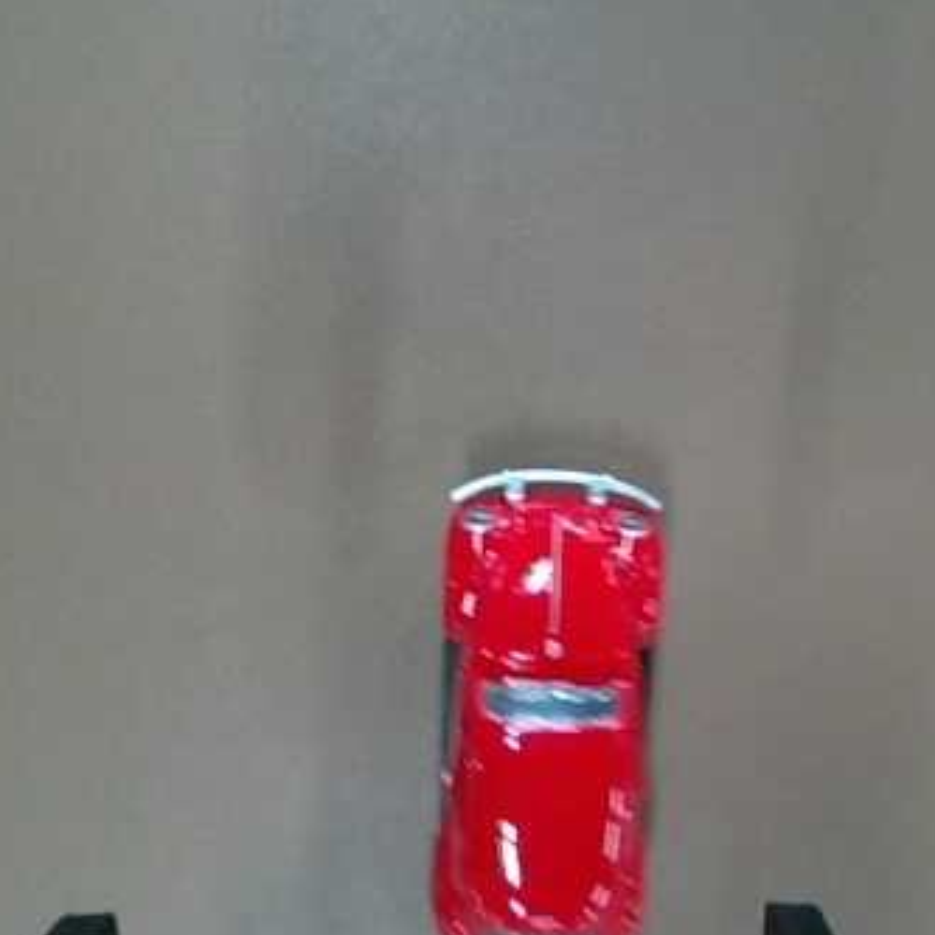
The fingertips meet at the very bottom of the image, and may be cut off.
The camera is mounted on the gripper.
Before approaching the toy at (548, 734), how far must I move horizontally and vertically to be lined up, in centimetres?

Right by 1.6 centimeters and up by 1.6 centimeters.

Tell me how much farther the gripper must advance to line up with the toy at (548, 734). Report lengths in centimetres.

Around 5.0 centimeters.

